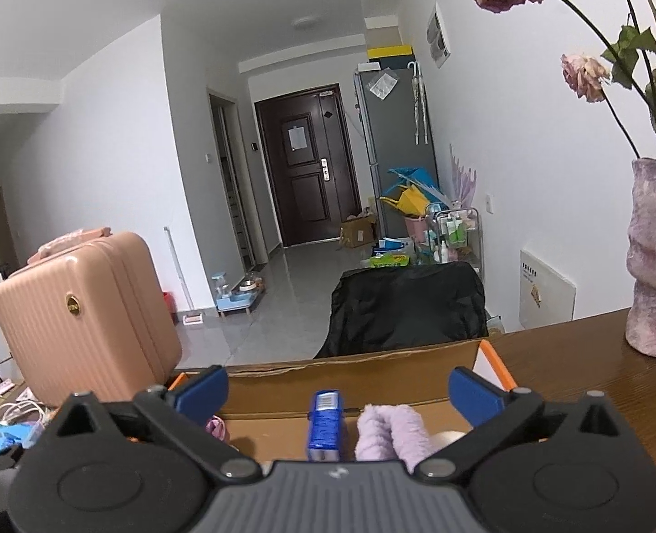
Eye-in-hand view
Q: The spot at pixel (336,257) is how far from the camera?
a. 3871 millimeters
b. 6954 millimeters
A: a. 3871 millimeters
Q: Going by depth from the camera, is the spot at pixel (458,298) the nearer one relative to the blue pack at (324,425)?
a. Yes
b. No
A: b. No
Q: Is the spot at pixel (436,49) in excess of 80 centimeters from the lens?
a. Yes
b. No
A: a. Yes
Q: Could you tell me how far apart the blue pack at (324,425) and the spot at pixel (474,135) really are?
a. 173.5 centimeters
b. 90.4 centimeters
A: a. 173.5 centimeters
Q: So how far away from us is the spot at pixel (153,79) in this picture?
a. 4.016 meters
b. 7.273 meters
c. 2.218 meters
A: c. 2.218 meters
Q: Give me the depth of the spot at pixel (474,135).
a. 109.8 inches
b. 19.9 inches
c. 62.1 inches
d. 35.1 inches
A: c. 62.1 inches
